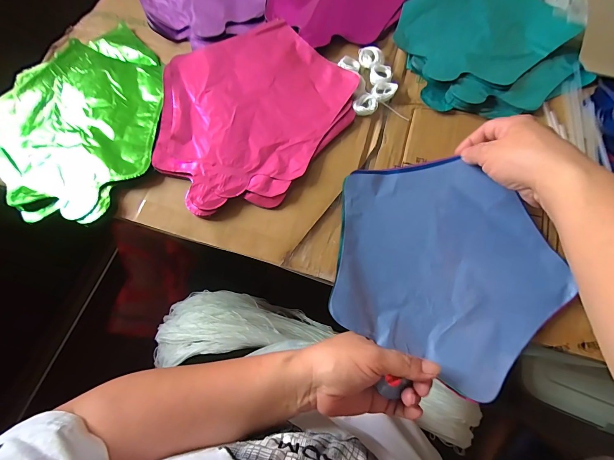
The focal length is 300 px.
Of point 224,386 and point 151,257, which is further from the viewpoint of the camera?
point 151,257

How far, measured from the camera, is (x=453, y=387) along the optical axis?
0.265 meters

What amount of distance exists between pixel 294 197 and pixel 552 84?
14.10 inches

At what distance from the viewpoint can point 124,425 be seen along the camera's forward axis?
9.16 inches

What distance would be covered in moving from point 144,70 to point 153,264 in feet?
1.545

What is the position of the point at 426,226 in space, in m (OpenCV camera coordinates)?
(0.130, -0.004, 0.330)

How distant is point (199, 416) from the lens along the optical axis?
238mm

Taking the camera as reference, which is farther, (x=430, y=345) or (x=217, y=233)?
(x=217, y=233)

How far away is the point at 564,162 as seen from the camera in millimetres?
223

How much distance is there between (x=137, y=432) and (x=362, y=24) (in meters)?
0.534

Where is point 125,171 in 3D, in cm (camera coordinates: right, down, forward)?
(-21.1, -6.8, 35.2)

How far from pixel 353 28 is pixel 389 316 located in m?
0.394

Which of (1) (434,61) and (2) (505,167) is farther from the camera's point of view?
(1) (434,61)

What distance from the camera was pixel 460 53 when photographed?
0.402 metres

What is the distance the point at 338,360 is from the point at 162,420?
144 millimetres

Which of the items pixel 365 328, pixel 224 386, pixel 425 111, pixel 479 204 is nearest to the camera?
pixel 224 386

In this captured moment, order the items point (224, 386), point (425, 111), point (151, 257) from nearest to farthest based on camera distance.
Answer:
point (224, 386)
point (425, 111)
point (151, 257)

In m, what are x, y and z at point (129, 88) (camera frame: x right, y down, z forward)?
(-0.241, -0.191, 0.410)

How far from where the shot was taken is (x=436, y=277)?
311 mm

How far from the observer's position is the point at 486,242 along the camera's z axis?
1.036 ft

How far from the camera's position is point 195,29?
0.439 meters

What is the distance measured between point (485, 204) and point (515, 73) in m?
0.203

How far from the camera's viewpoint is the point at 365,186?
0.344 m
